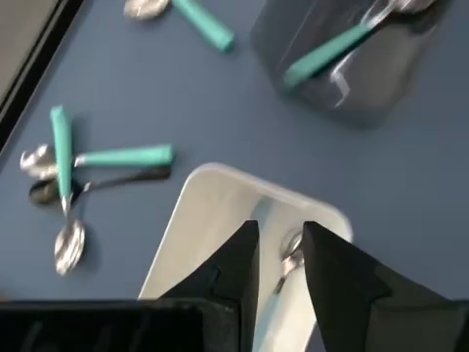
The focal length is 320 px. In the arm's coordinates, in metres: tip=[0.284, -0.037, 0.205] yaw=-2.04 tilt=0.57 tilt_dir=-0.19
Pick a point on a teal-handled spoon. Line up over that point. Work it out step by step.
Teal-handled spoon: pixel (314, 62)
Where the gripper would land: (301, 239)
Gap right in the picture ≈ 0.020 m
Gap up in the picture ≈ 0.178 m
Picture right, in the arm's axes = (cos(yaw), sin(yaw)) = (cos(-2.04), sin(-2.04)) = (-0.452, -0.892)
Picture up, in the arm's axes = (-sin(yaw), cos(yaw)) = (0.892, -0.452)
Move = gap right × picture right + gap up × picture up = 0.020 × (-0.452, -0.892) + 0.178 × (0.892, -0.452) = (0.150, -0.098) m
New position = tip + move = (0.284, -0.037) + (0.150, -0.098) = (0.434, -0.135) m
Distance to move = √(0.150² + (-0.098)²) = 0.179 m
Lined up already (within 0.02 m)? 0.179 ≥ 0.02, so no
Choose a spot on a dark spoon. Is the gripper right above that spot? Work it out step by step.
Dark spoon: pixel (45, 197)
Where the gripper would land: (301, 239)
Gap right in the picture ≈ -0.294 m
Gap up in the picture ≈ 0.051 m
Picture right, in the arm's axes = (cos(yaw), sin(yaw)) = (cos(-2.04), sin(-2.04)) = (-0.452, -0.892)
Picture up, in the arm's axes = (-sin(yaw), cos(yaw)) = (0.892, -0.452)
Move = gap right × picture right + gap up × picture up = -0.294 × (-0.452, -0.892) + 0.051 × (0.892, -0.452) = (0.178, 0.239) m
New position = tip + move = (0.284, -0.037) + (0.178, 0.239) = (0.462, 0.202) m
Distance to move = √(0.178² + 0.239²) = 0.298 m
Lined up (within 0.02 m)? 0.298 ≥ 0.02, so no
